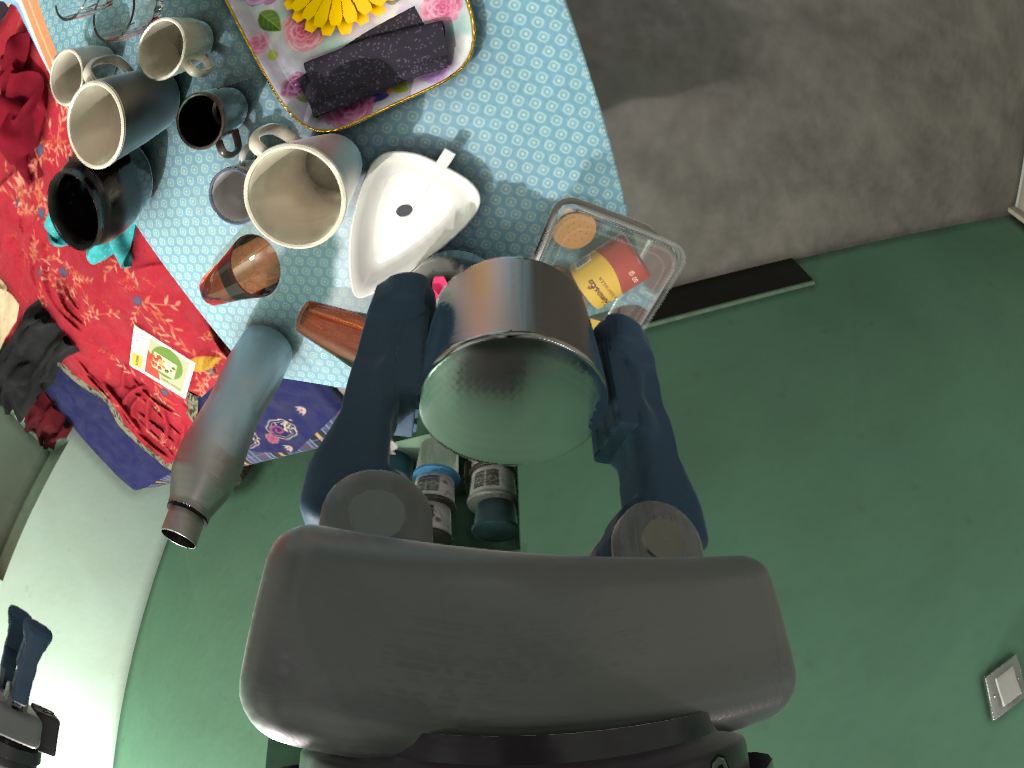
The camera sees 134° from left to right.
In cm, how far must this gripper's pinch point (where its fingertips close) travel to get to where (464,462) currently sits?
108.6

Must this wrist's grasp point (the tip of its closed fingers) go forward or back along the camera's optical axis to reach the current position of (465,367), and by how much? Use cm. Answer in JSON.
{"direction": "back", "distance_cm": 3.1}

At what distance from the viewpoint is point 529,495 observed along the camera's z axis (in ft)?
2.851

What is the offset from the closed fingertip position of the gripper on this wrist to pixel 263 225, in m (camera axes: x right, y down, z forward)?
(-0.192, -0.107, 0.163)

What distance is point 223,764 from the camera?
0.565 m

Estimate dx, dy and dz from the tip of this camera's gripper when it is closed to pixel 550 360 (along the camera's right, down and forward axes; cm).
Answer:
(0.8, 1.1, -3.2)

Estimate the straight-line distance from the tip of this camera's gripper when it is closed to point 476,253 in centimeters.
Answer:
31.3

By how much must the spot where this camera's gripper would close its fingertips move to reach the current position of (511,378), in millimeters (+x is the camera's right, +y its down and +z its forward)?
(0, 15, -29)

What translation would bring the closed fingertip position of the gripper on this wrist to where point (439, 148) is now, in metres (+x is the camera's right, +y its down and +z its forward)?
(-0.063, -0.188, 0.215)

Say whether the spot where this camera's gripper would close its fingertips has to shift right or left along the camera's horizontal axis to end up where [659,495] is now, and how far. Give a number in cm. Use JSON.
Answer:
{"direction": "right", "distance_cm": 3.0}

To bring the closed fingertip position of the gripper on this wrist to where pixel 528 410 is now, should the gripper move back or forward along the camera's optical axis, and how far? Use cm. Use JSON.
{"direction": "back", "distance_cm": 2.1}

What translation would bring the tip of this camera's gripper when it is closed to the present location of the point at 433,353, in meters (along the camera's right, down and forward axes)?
(-0.017, 0.009, -0.029)

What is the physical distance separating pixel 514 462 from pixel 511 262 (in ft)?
0.171

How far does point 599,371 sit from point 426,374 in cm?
3.7

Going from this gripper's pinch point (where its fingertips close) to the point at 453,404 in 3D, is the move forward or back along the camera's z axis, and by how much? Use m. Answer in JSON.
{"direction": "back", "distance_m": 0.023}

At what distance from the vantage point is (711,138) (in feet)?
2.784

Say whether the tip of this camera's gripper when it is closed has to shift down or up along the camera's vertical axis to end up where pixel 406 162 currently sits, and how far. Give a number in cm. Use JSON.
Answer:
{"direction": "up", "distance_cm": 17.3}

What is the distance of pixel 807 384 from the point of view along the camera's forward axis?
79.5 cm

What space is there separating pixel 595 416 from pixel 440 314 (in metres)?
0.045

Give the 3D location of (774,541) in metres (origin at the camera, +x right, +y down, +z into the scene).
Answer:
(0.449, 0.269, 0.620)
